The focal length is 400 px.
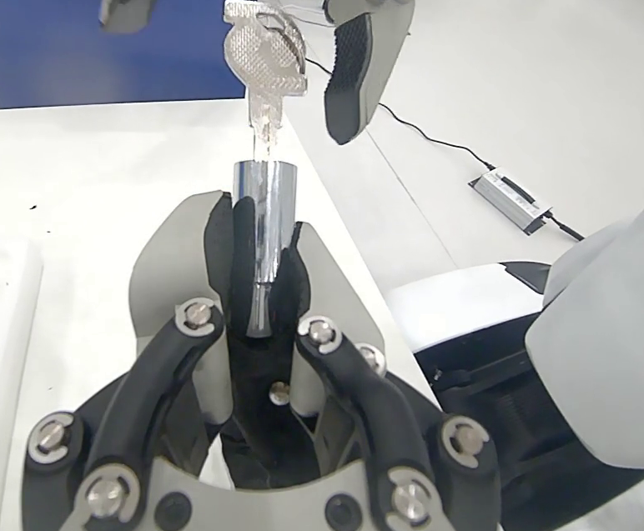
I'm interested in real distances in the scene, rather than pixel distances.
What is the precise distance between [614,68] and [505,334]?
297.0 cm

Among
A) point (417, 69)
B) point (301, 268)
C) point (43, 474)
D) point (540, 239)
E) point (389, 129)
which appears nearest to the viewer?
point (43, 474)

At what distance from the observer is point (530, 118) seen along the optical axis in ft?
6.943

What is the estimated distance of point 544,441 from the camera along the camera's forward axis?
2.432ft

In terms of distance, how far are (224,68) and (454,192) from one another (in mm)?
1215

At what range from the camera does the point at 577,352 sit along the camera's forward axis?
1.283 feet

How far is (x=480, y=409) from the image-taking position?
79.4cm

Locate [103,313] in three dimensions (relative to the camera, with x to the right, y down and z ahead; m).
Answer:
(-0.207, 0.047, 0.359)

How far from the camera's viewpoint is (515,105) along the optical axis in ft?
7.097

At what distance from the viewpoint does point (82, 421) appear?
70mm

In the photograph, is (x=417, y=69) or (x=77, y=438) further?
(x=417, y=69)

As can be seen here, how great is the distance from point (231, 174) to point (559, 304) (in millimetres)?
390

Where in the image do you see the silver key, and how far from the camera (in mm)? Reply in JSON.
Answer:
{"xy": [265, 60], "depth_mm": 123}

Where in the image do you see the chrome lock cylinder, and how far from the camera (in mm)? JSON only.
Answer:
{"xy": [265, 218], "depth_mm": 114}

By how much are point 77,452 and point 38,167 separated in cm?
49.7

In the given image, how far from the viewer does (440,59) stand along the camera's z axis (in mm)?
2276

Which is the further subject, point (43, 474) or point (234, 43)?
point (234, 43)

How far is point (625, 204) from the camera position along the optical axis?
6.171ft

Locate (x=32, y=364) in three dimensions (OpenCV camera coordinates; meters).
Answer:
(-0.249, 0.088, 0.316)
